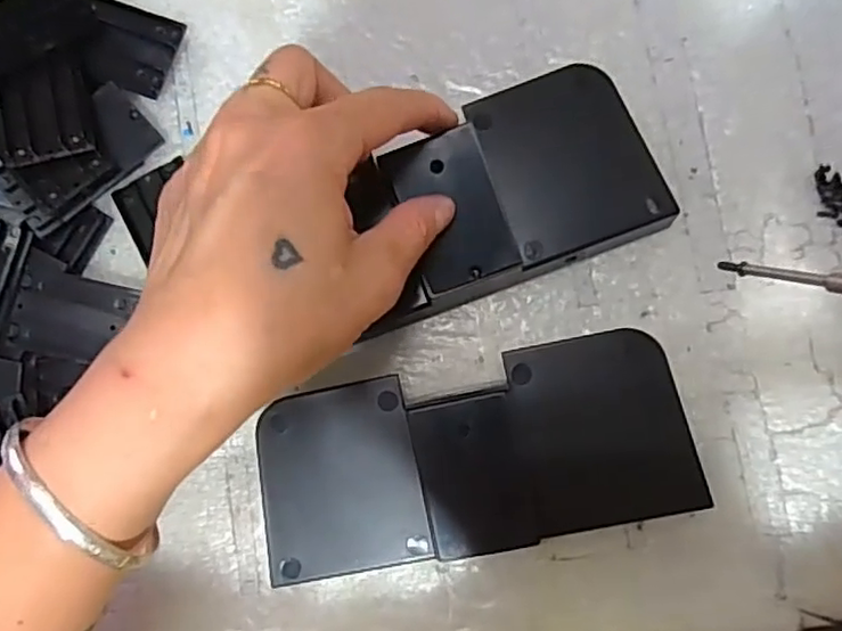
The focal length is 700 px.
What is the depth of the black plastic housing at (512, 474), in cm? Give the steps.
Endpoints: (261, 500), (684, 415)
Physical span ≈ 16.8 cm
Apparent span = √((684 − 261)² + (500 − 415)²) = 431 px
Depth = focal length × physical span ÷ apparent span = 700 × 16.8 ÷ 431 = 27.3 cm
